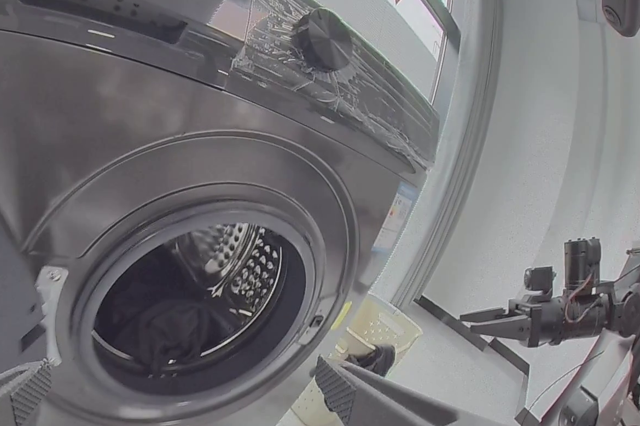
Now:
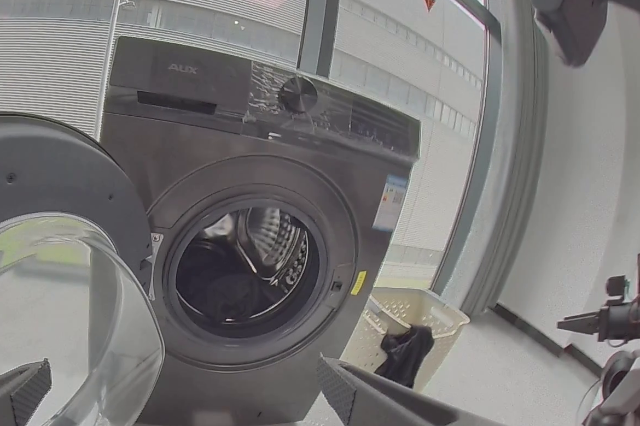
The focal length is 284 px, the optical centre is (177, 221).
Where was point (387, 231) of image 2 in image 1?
[384, 252]
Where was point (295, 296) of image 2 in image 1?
[261, 328]
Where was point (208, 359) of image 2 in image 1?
[144, 420]
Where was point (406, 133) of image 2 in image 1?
[428, 130]
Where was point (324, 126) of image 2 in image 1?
[351, 102]
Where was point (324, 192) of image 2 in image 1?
[328, 201]
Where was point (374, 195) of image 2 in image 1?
[381, 206]
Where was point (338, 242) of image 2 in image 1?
[330, 267]
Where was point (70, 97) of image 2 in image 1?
out of view
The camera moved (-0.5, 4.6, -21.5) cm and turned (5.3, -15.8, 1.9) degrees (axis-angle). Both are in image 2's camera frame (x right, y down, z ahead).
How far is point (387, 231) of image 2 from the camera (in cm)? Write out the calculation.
In image 1: (384, 252)
Lens distortion: too large to triangulate
Depth by eye ~ 49.2 cm
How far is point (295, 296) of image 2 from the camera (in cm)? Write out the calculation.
In image 1: (261, 328)
Lens distortion: too large to triangulate
Depth by eye ~ 57.9 cm
